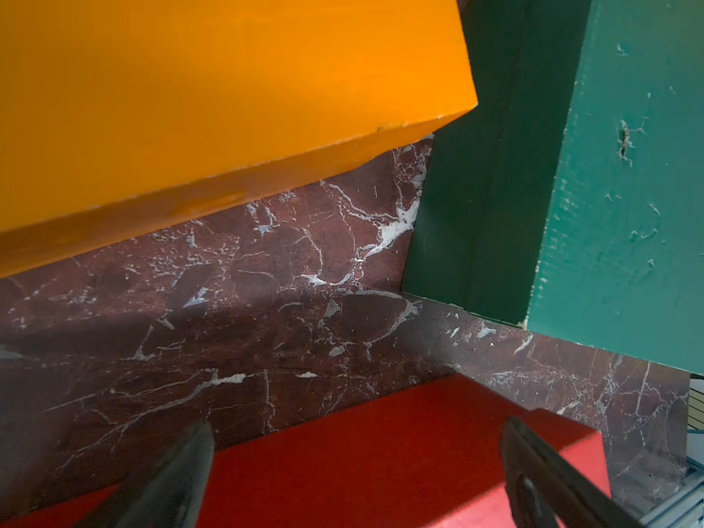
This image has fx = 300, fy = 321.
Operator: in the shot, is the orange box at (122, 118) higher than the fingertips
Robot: yes
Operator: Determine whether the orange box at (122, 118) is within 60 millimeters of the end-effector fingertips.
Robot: no
